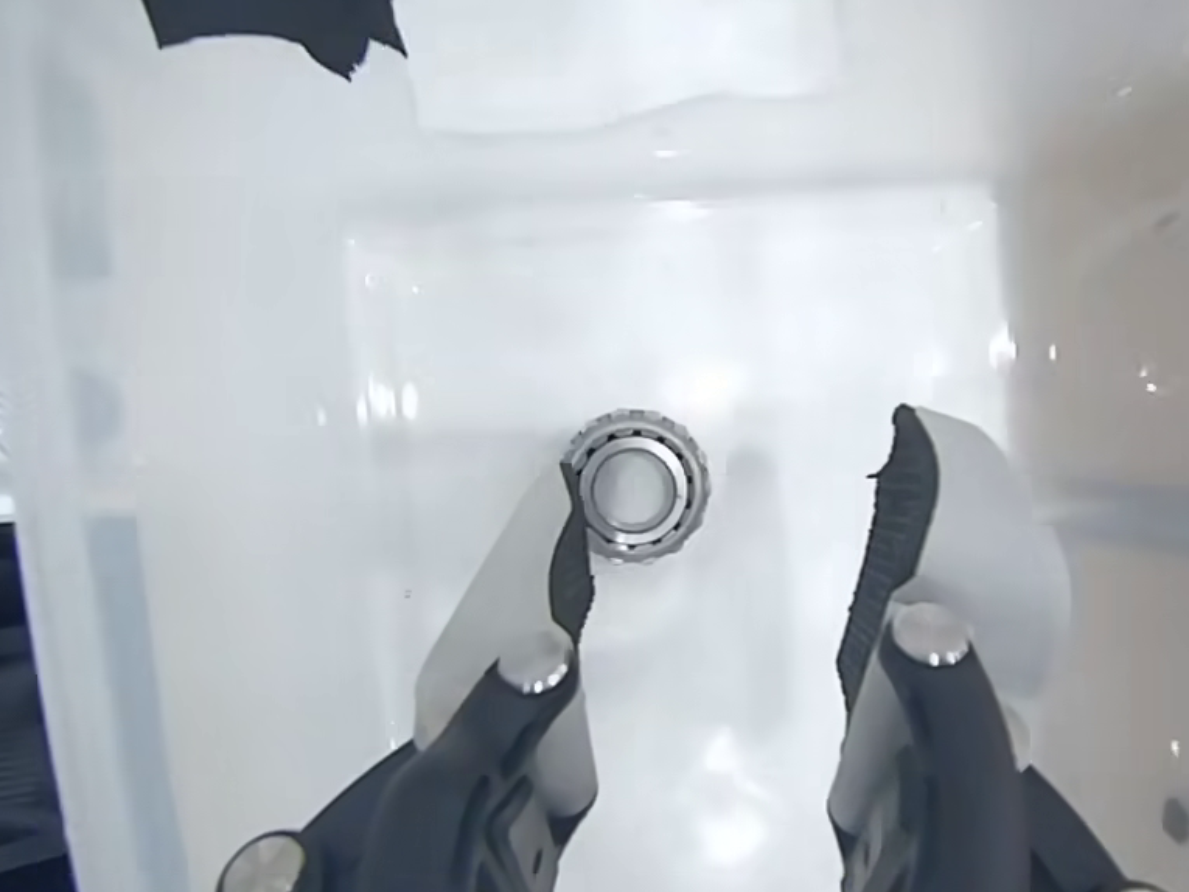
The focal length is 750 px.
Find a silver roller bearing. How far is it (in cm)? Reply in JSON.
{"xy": [641, 468], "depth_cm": 18.2}
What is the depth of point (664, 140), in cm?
16.3
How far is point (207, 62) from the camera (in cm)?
10.9
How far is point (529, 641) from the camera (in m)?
0.09
